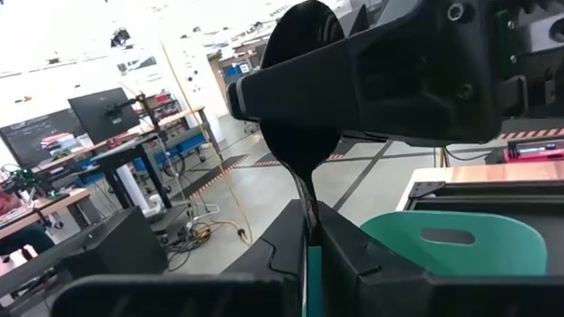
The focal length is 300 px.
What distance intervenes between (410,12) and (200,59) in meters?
5.690

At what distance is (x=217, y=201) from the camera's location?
132.90 inches

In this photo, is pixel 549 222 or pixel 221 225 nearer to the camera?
pixel 549 222

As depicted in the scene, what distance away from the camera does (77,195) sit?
2103 mm

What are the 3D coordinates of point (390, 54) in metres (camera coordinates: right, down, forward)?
(0.035, -0.034, 0.098)

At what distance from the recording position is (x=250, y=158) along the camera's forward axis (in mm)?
4525

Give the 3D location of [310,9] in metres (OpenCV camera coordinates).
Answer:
(0.009, -0.049, 0.099)

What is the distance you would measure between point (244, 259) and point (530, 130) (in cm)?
311.0

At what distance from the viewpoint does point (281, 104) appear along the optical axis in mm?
91

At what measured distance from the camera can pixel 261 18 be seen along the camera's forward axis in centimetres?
547.5

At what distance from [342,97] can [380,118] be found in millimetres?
15

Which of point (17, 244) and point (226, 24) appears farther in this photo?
point (226, 24)

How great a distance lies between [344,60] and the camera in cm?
9.3

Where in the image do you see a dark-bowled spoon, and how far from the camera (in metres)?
(303,129), 0.102 metres

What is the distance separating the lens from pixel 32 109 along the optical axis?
12.264ft

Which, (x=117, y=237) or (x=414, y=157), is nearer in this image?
(x=117, y=237)

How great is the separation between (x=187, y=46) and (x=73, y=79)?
1.814 meters

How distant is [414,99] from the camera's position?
3.97 inches
